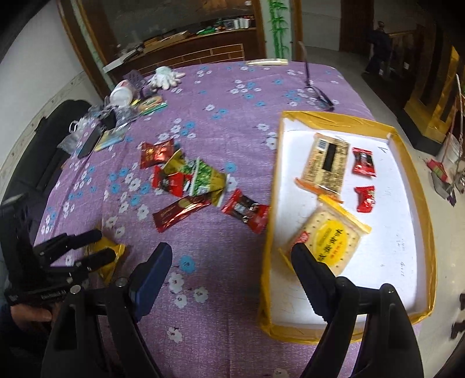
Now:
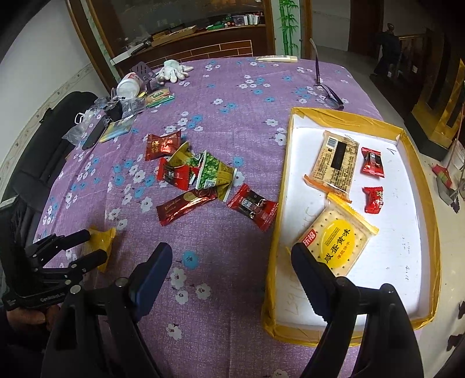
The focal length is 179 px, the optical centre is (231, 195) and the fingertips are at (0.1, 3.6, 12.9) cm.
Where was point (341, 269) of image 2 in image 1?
[335, 268]
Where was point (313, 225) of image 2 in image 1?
[305, 227]
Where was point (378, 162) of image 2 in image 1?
[369, 161]
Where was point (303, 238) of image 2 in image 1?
[295, 240]
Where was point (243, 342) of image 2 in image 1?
[242, 342]
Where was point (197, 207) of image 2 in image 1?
[193, 213]
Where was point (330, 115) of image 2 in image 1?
[320, 117]
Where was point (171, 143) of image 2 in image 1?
[164, 151]
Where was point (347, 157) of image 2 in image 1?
[338, 158]
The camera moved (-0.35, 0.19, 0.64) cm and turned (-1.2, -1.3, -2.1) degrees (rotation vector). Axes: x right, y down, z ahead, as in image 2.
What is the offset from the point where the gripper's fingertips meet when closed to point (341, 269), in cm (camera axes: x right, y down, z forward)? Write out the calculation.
Match in image 1: (335, 268)
Lens distortion: too large to triangulate
Depth ≈ 14.9 cm
Right of the camera ≈ 11.4 cm
Down from the camera ≈ 7.7 cm
From the fingertips = (right, down, depth) − fingertips = (11.4, 7.7, 14.9) − (0.1, 3.6, 12.9) = (11.3, 4.1, 2.0) cm
Between the fingers? no
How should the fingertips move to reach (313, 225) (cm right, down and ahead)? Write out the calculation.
Match in image 1: (305, 227)
Lens distortion: small
With the camera's turn undone = (305, 227) rotated by (1.2, 1.3, 2.1) degrees = (308, 226)
Parallax in x = 308 − 313 = -5 px, too small to triangulate
Depth ≈ 18.1 cm
Right of the camera ≈ 9.0 cm
Down from the camera ≈ 3.3 cm
From the fingertips = (right, down, depth) − fingertips = (9.0, 3.3, 18.1) − (0.1, 3.6, 12.9) = (8.9, -0.3, 5.2) cm
Between the fingers? no
